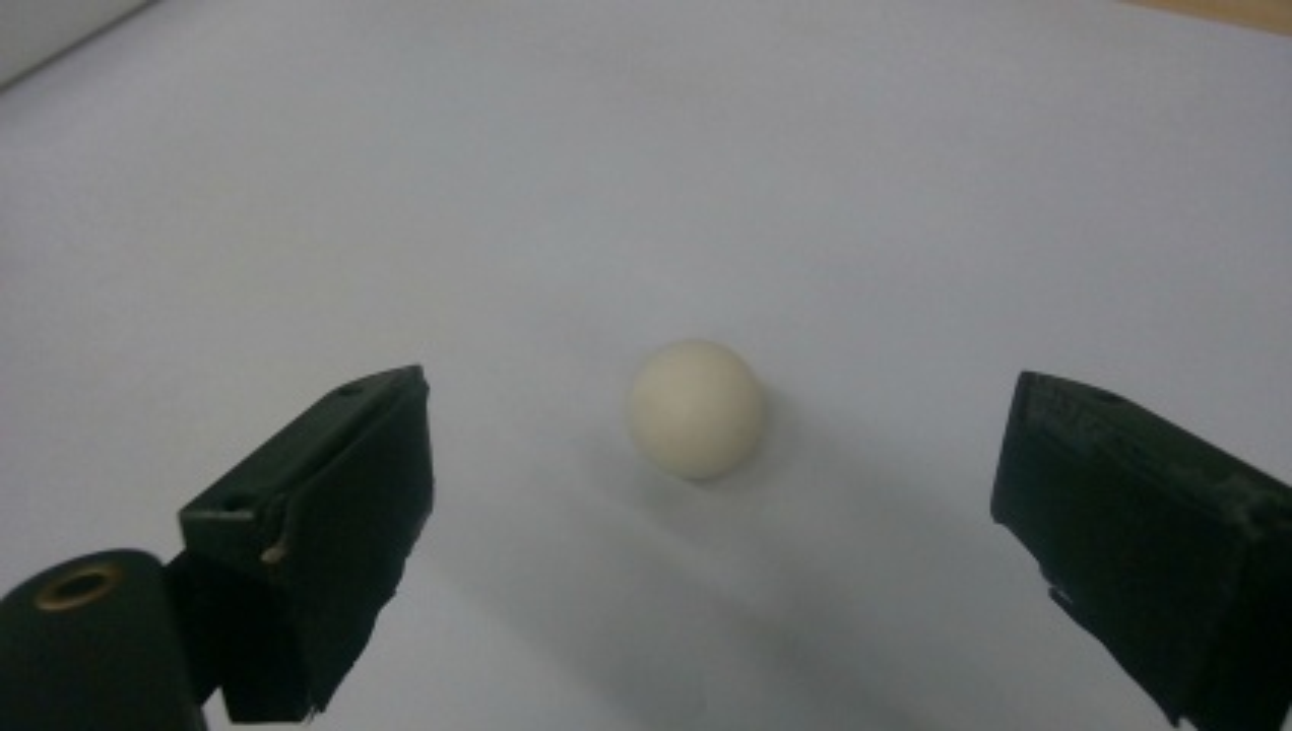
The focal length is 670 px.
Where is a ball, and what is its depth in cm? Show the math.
Pixel: (696, 409)
Endpoints: (626, 409), (766, 409)
Apparent size = 766 - 626 = 140 px
Real size ≈ 4.0 cm
Depth = focal length · real size / apparent size = 670 · 4.0 / 140 = 19.1 cm
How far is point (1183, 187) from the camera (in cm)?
25.3
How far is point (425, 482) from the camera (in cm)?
8.8
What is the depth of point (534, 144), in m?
0.293
